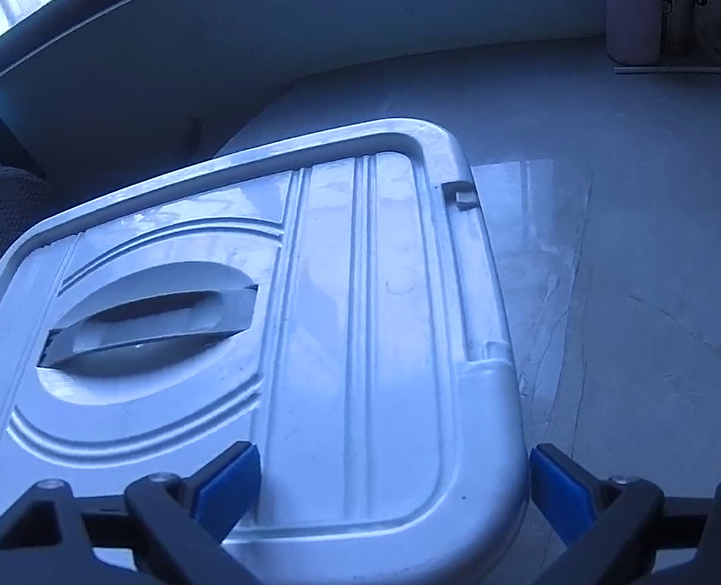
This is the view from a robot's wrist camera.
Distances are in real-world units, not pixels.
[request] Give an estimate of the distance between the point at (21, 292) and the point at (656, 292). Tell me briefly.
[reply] About 467 mm.
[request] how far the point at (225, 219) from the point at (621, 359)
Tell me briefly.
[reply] It comes to 286 mm.
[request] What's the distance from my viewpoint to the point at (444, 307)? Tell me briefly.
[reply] Maybe 175 mm.
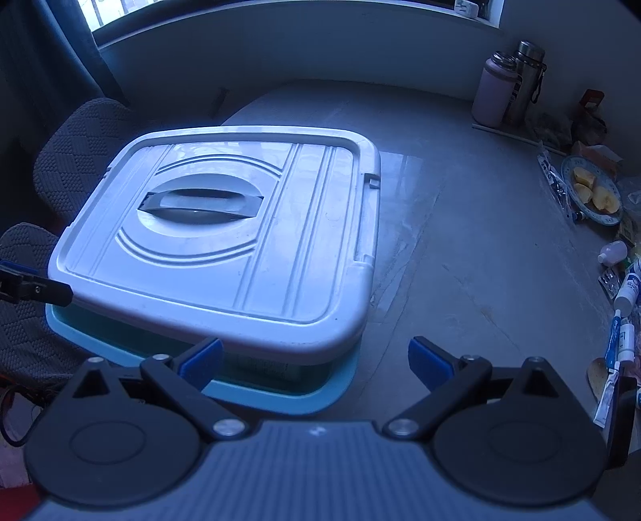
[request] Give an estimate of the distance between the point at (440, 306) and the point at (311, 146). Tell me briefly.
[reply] About 268 mm.
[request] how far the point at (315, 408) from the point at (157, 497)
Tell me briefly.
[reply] It comes to 152 mm.
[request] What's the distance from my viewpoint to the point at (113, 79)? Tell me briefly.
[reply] Maybe 661 mm.
